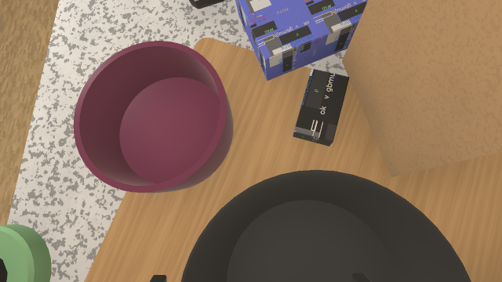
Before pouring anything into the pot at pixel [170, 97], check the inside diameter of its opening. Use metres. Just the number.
0.113
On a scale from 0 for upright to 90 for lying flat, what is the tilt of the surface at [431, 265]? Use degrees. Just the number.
13
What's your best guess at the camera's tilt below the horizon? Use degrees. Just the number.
76
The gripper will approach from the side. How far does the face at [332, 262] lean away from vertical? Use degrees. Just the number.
90
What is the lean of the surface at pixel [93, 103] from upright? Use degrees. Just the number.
2
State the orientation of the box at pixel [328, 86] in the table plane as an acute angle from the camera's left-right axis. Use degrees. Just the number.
73
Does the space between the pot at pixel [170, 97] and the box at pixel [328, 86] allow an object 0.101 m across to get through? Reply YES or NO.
NO.
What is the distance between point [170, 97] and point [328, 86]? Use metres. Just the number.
0.148
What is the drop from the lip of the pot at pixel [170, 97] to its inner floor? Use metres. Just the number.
0.050
